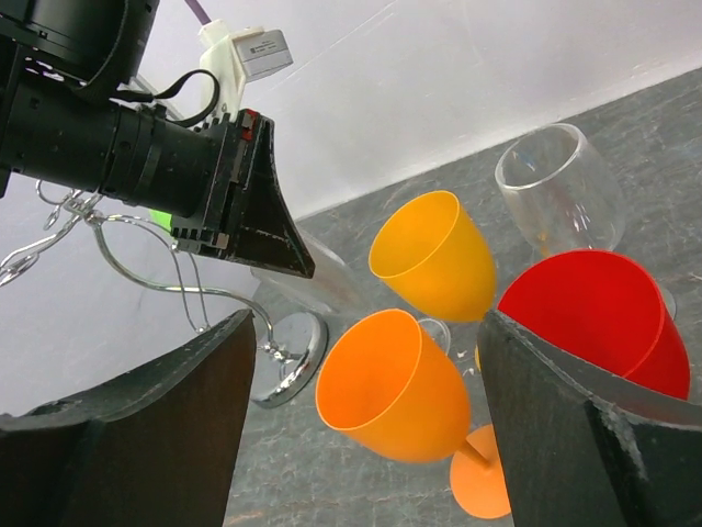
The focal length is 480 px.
Find the distance between pixel (636, 238) and the camera. [m]
0.419 m.
Could you tell me how far apart pixel (636, 238) and pixel (307, 448) really are in m?
0.400 m.
So how far is pixel (460, 455) from pixel (170, 468) in m?
0.354 m.
What is the distance between pixel (139, 429) and pixel (630, 115), measured point to point in m?
0.608 m.
So how far away from us is pixel (460, 455) in this picture in m?
0.395 m.
Quick one: depth of pixel (630, 115) in m?
0.529 m.
Camera-to-pixel (307, 448) range in m?
0.531 m.
From where this photo was taken, how far away is pixel (170, 468) in m?
0.088 m.
